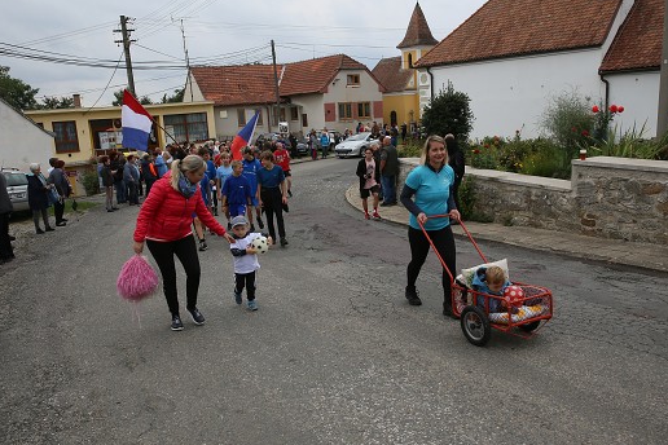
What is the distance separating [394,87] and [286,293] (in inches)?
2332

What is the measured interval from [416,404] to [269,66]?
177 feet

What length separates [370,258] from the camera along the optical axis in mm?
9838

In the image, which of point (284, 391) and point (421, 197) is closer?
point (284, 391)

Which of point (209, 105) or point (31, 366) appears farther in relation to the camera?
point (209, 105)

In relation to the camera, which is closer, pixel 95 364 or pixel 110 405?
pixel 110 405

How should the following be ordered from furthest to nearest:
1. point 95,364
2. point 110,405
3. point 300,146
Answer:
point 300,146 → point 95,364 → point 110,405

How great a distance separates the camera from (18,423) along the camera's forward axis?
471cm

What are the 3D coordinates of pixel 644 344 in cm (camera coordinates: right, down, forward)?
(287, 113, 554)

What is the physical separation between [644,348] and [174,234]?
15.7 feet

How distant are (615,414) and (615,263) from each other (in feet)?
15.6

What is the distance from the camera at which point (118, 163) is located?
2029 centimetres

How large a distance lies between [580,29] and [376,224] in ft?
49.2

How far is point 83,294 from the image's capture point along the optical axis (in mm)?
8577

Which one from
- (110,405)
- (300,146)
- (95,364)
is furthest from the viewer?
(300,146)

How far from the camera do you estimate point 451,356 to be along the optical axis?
5521mm

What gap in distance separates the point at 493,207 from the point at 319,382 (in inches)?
309

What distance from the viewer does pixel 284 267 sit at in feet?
31.2

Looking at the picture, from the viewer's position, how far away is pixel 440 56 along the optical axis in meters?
28.7

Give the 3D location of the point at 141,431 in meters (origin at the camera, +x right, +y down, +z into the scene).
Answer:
(-1.42, 1.55, 4.45)

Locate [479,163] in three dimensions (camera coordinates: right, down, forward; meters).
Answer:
(3.37, -1.36, 13.96)

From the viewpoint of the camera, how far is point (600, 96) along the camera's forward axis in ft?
72.9

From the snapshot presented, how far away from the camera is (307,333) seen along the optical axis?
20.7ft
